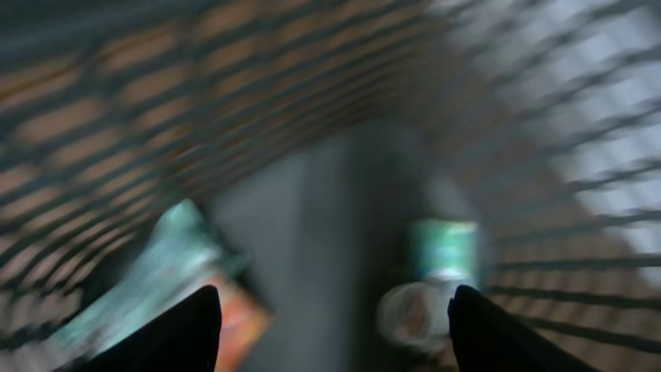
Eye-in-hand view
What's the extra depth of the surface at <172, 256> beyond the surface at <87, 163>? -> 7.1 centimeters
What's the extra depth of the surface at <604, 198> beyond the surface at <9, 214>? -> 7.2 centimeters
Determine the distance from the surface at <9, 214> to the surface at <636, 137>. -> 38.6 centimeters
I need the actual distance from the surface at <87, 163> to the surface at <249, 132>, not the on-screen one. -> 11.2 centimeters
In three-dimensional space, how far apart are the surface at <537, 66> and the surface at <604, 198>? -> 11.3 centimeters
